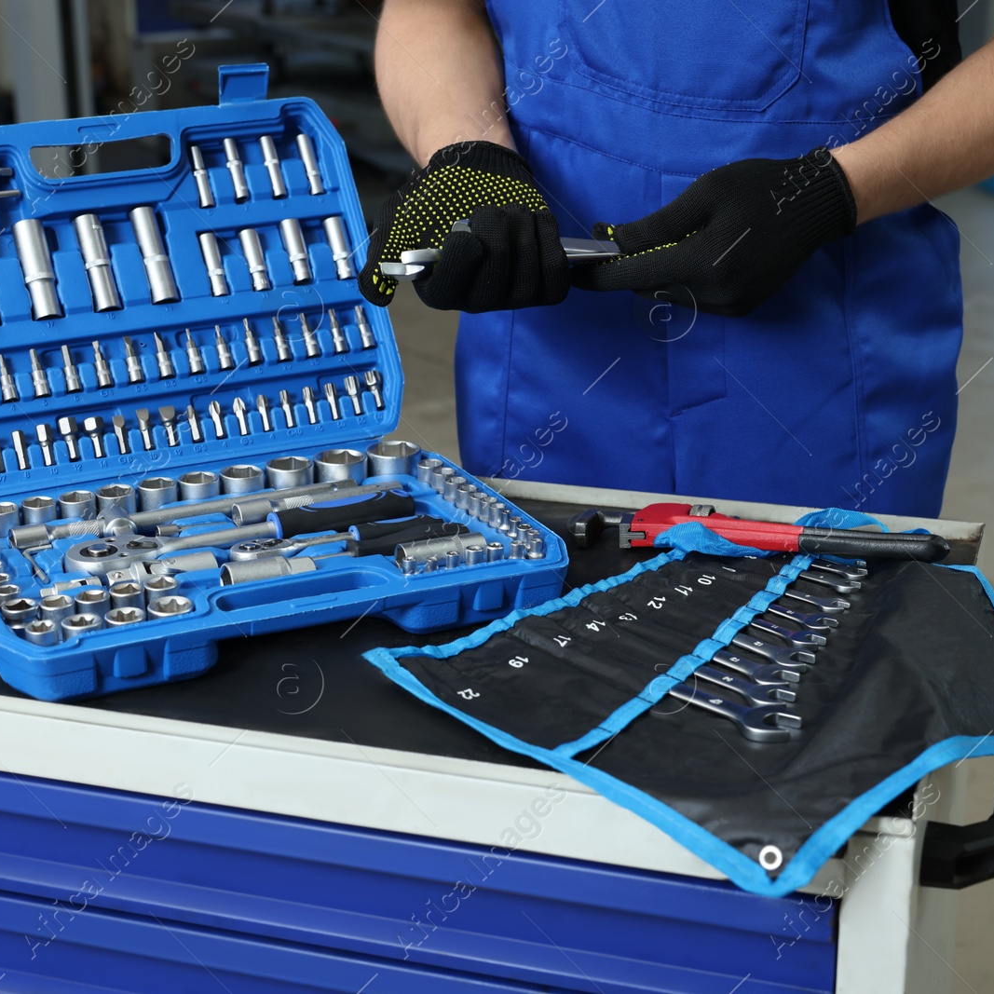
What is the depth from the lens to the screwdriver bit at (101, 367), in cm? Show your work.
Edges: (95, 340), (107, 388)
Physical size across the view ~ 3.8 cm
Size in the image = sqrt((107 - 95)**2 + (388 - 340)**2) = 49 px
Focal length ~ 1360 px
Depth = focal length * physical size / size in the image = 1360 * 3.8 / 49 = 105.5 cm
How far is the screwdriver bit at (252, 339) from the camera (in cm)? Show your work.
Edges: (245, 319), (257, 364)
Physical size across the view ~ 3.8 cm
Size in the image = sqrt((257 - 245)**2 + (364 - 319)**2) = 47 px
Depth = focal length * physical size / size in the image = 1360 * 3.8 / 47 = 110.0 cm
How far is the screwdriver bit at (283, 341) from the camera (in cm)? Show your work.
Edges: (272, 316), (286, 361)
Physical size across the view ~ 3.8 cm
Size in the image = sqrt((286 - 272)**2 + (361 - 316)**2) = 47 px
Depth = focal length * physical size / size in the image = 1360 * 3.8 / 47 = 110.0 cm
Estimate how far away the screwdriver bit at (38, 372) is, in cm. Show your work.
Edges: (34, 348), (41, 397)
Physical size across the view ~ 3.8 cm
Size in the image = sqrt((41 - 34)**2 + (397 - 348)**2) = 49 px
Depth = focal length * physical size / size in the image = 1360 * 3.8 / 49 = 105.5 cm
